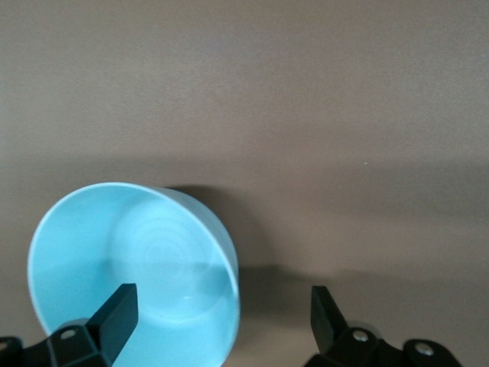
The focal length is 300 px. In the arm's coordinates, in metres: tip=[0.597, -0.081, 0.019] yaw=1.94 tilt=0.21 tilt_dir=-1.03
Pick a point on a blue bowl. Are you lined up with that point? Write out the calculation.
Blue bowl: pixel (137, 260)
Spot straight below the gripper: (234, 277)
Gap right in the picture ≈ -0.066 m
Gap up in the picture ≈ 0.006 m
Picture right, in the arm's axes = (cos(yaw), sin(yaw)) = (cos(1.94), sin(1.94)) = (-0.361, 0.933)
Picture up, in the arm's axes = (-sin(yaw), cos(yaw)) = (-0.933, -0.361)
Move = gap right × picture right + gap up × picture up = -0.066 × (-0.361, 0.933) + 0.006 × (-0.933, -0.361) = (0.018, -0.064) m
New position = tip + move = (0.597, -0.081) + (0.018, -0.064) = (0.615, -0.145) m
Length of the move = √(0.018² + (-0.064)²) = 0.066 m
Lined up (within 0.02 m)? 0.066 ≥ 0.02, so no
